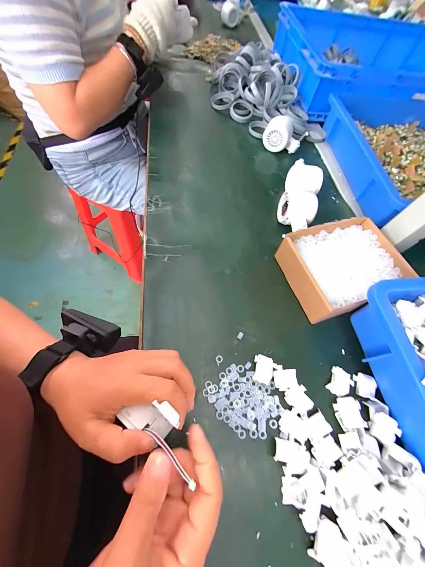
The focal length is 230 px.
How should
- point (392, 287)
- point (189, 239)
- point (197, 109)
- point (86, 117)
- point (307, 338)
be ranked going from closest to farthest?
point (392, 287) → point (307, 338) → point (189, 239) → point (86, 117) → point (197, 109)

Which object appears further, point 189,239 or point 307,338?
point 189,239

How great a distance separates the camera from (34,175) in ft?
4.420

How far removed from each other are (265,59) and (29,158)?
1.491 meters

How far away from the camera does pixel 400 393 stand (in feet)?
0.924

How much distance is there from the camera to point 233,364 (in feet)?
0.958

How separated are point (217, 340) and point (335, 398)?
168 millimetres

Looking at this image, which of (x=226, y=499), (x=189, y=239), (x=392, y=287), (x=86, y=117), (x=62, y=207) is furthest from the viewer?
(x=62, y=207)

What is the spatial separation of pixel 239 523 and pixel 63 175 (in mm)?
856

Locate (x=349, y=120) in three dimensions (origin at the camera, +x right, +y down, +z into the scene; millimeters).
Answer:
(306, -364, 504)

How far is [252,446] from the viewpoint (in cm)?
25.7

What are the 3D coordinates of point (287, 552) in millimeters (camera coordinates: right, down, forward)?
(73, 262, 219)

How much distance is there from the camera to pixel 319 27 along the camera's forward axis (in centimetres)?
71.9

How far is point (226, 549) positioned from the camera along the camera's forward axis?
217mm

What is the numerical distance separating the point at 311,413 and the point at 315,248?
0.237 meters

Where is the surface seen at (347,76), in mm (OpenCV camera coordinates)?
(314, -481, 523)

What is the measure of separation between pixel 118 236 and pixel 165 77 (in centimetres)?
54.3

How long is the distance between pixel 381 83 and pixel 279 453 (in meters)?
0.796

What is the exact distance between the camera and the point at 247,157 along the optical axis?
0.528 meters

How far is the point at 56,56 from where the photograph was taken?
1.286 ft

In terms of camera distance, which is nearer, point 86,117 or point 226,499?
point 226,499

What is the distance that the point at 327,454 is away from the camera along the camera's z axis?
0.255m
